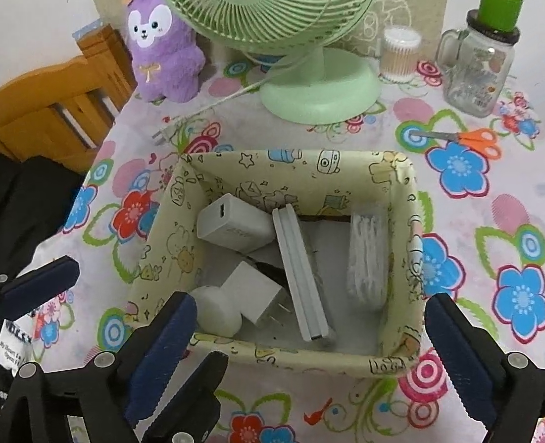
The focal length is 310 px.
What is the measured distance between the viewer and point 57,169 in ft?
2.52

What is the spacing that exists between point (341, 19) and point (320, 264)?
231 mm

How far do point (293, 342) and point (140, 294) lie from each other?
133mm

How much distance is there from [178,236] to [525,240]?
35.4cm

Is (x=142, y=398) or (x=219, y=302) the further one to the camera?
(x=219, y=302)

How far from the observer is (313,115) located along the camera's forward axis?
14.65 inches

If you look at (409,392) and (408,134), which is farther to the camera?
(408,134)

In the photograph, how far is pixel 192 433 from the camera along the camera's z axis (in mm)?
82

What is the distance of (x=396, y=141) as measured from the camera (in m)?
0.34

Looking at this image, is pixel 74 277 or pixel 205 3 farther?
pixel 205 3

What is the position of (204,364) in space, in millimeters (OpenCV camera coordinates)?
(-28, 56, 109)

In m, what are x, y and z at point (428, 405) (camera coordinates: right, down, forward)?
(0.129, 0.163, 0.204)

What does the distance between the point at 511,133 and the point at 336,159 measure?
305mm

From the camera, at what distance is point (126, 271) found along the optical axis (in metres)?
0.33

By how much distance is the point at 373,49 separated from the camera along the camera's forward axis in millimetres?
424

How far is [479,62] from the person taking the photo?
0.27 m

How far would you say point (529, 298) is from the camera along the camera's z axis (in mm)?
220

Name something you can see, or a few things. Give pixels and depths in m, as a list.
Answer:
- orange scissors (469, 137): 0.325 m
